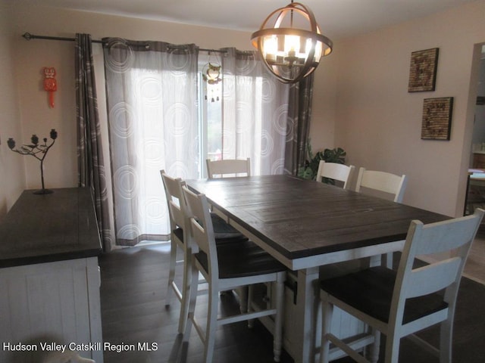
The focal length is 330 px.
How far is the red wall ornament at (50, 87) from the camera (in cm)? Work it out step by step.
Edge pixels: (48, 67), (51, 108)
True size ≈ 37.2 cm
Apparent size = √((51 − 48)² + (108 − 67)²) = 41 px
Depth = focal length × true size ÷ apparent size = 330 × 37.2 ÷ 41 = 299.4 cm
